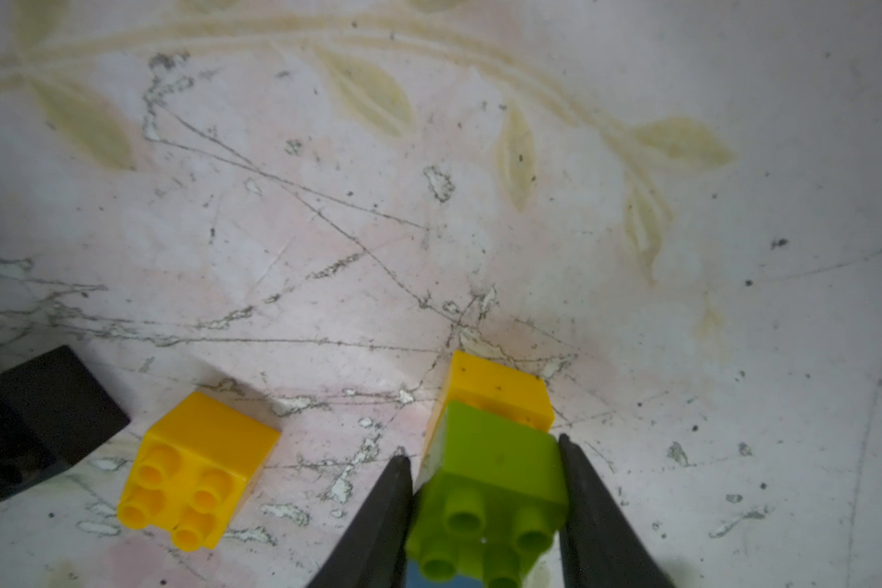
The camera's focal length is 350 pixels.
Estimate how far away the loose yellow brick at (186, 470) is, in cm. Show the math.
Physical span ≈ 3.1 cm
Edges: (139, 447), (240, 498)
Apparent span = √((240 - 139)² + (498 - 447)²) = 113 px
Depth = focal length × physical span / apparent span = 350 × 3.1 / 113 = 9.6 cm
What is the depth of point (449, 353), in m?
0.114
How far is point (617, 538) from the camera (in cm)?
6.6
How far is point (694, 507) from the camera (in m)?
0.132
